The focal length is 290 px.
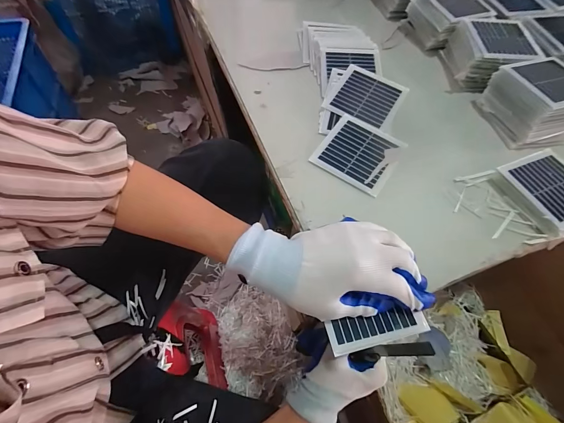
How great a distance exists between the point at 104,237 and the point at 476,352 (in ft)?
2.837

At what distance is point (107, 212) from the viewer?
27.6cm

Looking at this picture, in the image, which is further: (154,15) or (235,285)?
(154,15)

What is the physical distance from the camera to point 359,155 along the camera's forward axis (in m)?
0.373

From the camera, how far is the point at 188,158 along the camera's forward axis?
384 millimetres

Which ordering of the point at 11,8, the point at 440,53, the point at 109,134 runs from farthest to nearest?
the point at 11,8
the point at 440,53
the point at 109,134

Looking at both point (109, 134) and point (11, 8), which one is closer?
point (109, 134)

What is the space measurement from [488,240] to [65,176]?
1.369 feet

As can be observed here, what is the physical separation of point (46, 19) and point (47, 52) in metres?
0.132

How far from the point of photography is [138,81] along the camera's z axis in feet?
5.288

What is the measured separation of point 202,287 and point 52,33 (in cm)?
125.1

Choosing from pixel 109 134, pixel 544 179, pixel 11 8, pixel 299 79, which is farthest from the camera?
pixel 11 8

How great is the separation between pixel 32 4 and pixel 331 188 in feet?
4.626

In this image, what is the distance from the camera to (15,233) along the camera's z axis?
0.233 m

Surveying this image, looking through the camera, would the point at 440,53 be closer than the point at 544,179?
No

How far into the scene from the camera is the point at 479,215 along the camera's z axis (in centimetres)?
34.7

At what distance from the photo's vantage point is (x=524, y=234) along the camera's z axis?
336mm

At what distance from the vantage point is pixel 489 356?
0.722 m

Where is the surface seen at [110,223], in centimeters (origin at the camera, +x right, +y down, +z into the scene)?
(-16.9, 1.2, 28.8)

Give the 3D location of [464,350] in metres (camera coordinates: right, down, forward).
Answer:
(0.458, 0.349, 0.730)

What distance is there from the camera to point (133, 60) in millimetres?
1668

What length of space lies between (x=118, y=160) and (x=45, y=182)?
0.062m

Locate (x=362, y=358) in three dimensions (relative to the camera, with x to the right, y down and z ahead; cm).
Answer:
(8.0, 14.6, 29.0)
